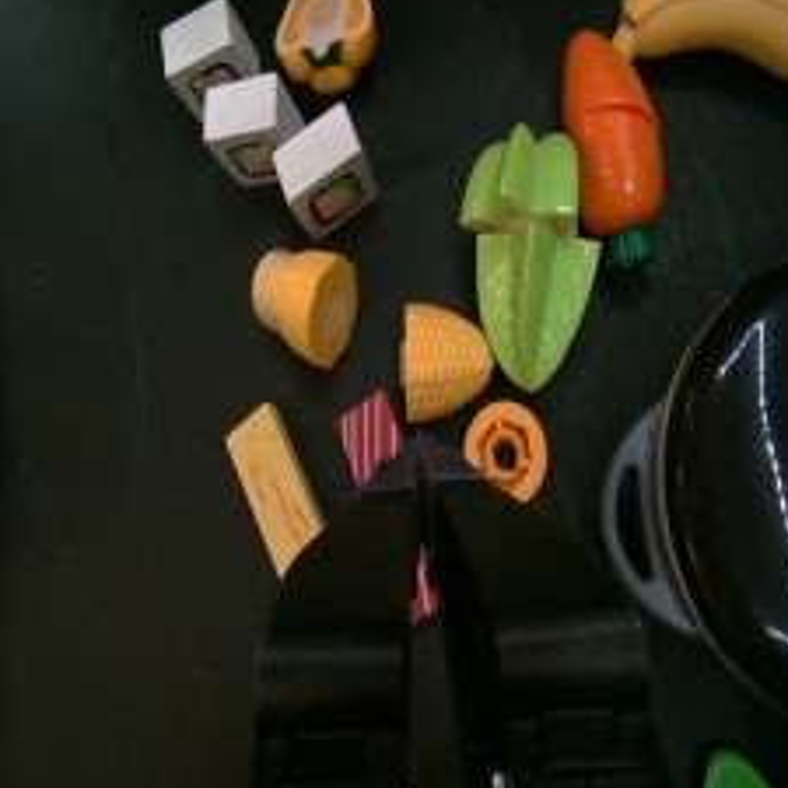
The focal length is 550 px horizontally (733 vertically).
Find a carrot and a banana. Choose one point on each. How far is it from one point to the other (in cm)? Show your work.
Carrot: pixel (607, 124), depth ≈ 22.0 cm
Banana: pixel (730, 5), depth ≈ 22.0 cm
Difference in the image plane ≈ 6.2 cm
Depth difference = 22.0 - 22.0 = 0.0 cm
Straight-line distance = √(difference in the image plane² + depth difference²) = √(6.2² + 0.0²) = 6.2 cm
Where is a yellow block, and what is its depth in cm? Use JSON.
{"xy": [278, 488], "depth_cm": 25.4}
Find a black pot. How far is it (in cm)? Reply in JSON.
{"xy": [754, 446], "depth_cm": 15.5}
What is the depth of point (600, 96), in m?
0.22
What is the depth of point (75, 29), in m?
0.36
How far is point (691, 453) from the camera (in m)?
0.16
